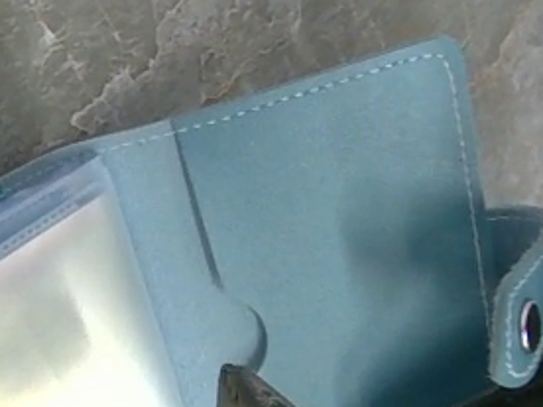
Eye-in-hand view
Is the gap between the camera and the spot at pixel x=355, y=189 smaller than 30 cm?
Yes
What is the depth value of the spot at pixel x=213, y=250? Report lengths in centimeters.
18.5 cm, roughly.
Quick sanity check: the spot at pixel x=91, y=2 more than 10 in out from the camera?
No
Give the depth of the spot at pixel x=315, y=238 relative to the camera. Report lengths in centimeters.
18.6 cm, roughly.
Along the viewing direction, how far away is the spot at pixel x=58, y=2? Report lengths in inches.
That's 7.1 in.
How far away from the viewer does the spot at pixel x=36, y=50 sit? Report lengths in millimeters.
Approximately 176 mm.
